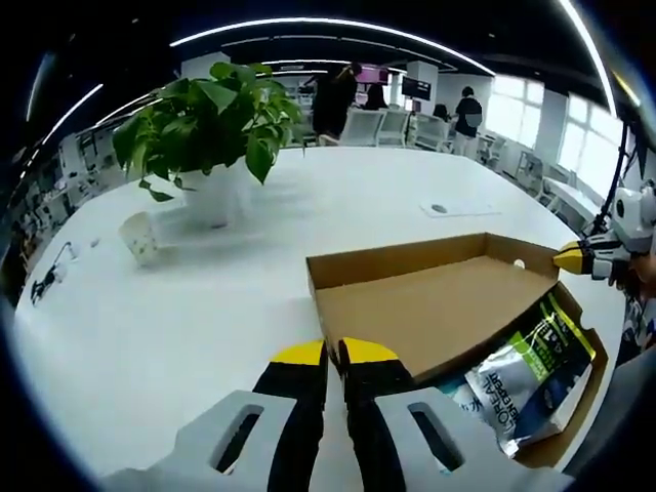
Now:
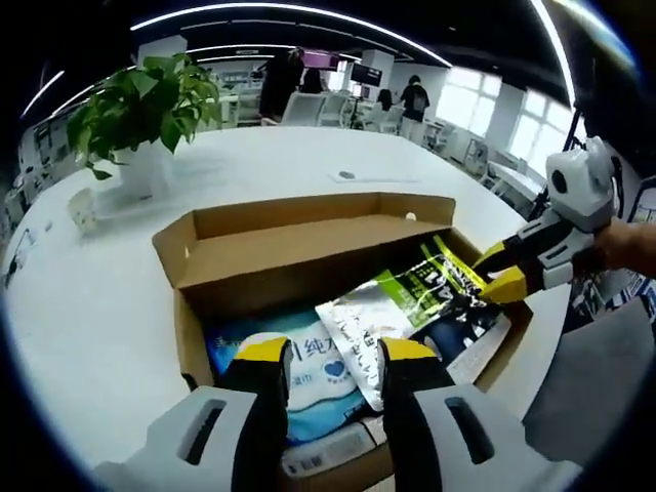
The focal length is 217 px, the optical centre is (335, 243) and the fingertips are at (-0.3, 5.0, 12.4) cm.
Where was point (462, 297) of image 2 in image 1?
[568, 350]
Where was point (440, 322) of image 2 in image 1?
[554, 375]
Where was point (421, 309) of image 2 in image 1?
[543, 365]
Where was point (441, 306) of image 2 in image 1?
[554, 361]
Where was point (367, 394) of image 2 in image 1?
[503, 443]
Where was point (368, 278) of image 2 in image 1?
[504, 340]
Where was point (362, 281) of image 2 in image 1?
[500, 344]
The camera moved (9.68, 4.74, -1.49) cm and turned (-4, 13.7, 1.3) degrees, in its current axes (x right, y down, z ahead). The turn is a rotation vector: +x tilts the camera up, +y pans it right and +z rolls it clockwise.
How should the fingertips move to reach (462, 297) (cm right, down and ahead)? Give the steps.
Same point in image 1: (568, 350)
Lens distortion: too large to triangulate
Estimated depth ≈ 18.0 cm
Right of the camera ≈ 12.3 cm
Down from the camera ≈ 5.2 cm
Offset = (right, down, depth) − fingertips = (12.3, 5.2, 18.0) − (-0.3, 5.0, 12.4) = (12.6, 0.2, 5.6) cm
Between the fingers? no
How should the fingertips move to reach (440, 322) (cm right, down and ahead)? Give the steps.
Same point in image 1: (554, 375)
Lens distortion: too large to triangulate
Estimated depth ≈ 16.4 cm
Right of the camera ≈ 9.1 cm
Down from the camera ≈ 6.8 cm
Offset = (right, down, depth) − fingertips = (9.1, 6.8, 16.4) − (-0.3, 5.0, 12.4) = (9.4, 1.8, 4.0) cm
Between the fingers? no
